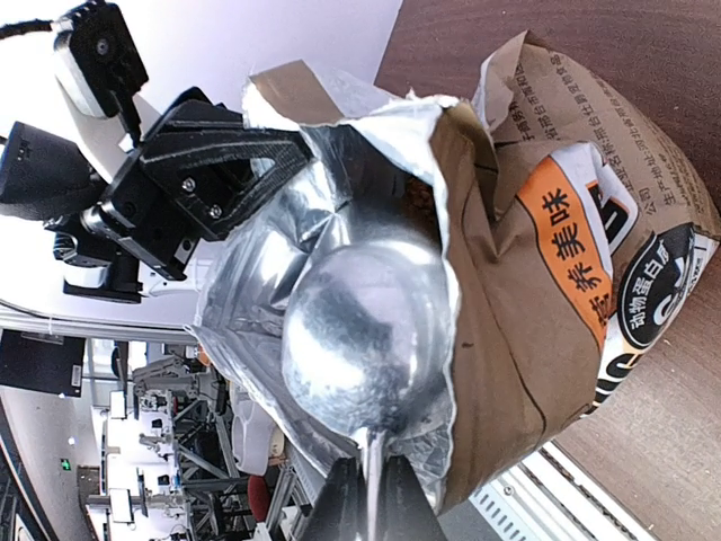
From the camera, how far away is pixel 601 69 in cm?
28.9

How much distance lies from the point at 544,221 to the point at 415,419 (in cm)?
6.7

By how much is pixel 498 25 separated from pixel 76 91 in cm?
46.9

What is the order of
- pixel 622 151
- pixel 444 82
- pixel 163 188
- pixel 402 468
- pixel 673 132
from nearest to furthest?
pixel 402 468 → pixel 622 151 → pixel 163 188 → pixel 673 132 → pixel 444 82

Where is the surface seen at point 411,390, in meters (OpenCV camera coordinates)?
(0.010, 0.028, 0.083)

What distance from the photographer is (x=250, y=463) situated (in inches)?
28.98

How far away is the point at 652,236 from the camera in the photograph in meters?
0.117

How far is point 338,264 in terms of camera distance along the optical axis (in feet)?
0.311

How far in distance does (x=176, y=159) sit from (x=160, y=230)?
0.043m

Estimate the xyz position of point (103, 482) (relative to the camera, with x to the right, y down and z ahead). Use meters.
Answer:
(-2.438, 1.991, 2.568)

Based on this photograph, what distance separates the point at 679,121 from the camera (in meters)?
0.227

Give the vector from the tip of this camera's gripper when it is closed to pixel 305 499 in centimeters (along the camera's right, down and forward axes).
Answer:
(-13.0, 43.8, 61.3)

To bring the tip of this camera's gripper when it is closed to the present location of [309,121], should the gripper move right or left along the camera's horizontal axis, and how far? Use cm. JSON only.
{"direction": "left", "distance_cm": 2.0}

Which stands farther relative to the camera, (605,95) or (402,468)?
(605,95)

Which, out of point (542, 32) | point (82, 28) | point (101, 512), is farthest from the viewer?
point (101, 512)

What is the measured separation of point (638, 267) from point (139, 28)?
70.3 cm

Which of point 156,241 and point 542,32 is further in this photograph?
point 542,32

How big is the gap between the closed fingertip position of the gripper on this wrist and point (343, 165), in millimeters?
96

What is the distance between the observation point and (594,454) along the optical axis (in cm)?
26.8

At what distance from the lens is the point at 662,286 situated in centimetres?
12.1

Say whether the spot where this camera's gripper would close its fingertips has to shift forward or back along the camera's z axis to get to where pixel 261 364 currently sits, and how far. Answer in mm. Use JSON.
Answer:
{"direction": "forward", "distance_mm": 60}

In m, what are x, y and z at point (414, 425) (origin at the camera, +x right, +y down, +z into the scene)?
(0.012, 0.038, 0.087)

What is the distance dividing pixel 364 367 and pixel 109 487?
3863 mm

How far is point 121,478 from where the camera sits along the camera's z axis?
2653mm

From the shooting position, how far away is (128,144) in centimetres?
18.0

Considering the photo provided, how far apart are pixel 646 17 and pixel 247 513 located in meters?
3.357

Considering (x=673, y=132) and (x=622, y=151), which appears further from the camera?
(x=673, y=132)
